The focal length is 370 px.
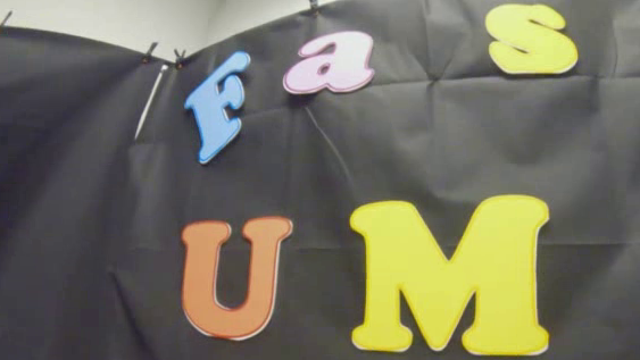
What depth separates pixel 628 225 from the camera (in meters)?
0.42

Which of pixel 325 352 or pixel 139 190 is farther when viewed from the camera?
pixel 139 190

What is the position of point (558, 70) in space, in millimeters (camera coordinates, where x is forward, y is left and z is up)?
(566, -435, 281)

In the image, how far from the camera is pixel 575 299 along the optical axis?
1.380 ft

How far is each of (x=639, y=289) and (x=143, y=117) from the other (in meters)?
1.42

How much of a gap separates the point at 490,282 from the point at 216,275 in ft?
1.89

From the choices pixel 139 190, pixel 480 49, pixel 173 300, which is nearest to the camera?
pixel 480 49

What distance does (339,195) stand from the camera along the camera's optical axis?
27.13 inches

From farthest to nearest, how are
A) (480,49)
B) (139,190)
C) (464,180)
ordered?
1. (139,190)
2. (480,49)
3. (464,180)

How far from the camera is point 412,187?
0.62m

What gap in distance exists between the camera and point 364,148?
702 millimetres

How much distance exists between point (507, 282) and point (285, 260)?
0.42 metres

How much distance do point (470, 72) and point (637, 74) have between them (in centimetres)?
35.0

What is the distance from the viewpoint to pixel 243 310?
2.307 ft

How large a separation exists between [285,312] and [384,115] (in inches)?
19.18

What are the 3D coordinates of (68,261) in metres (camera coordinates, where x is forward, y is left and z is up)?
(0.834, 0.737, -0.194)

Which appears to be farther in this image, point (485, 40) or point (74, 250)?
point (74, 250)

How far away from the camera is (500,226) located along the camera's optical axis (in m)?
0.52

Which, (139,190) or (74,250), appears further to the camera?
(139,190)

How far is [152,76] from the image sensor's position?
3.997ft

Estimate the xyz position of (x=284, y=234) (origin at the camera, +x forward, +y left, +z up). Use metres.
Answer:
(0.723, 0.072, -0.123)

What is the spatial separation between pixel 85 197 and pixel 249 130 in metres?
0.56

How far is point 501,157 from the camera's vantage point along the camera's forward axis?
1.871ft
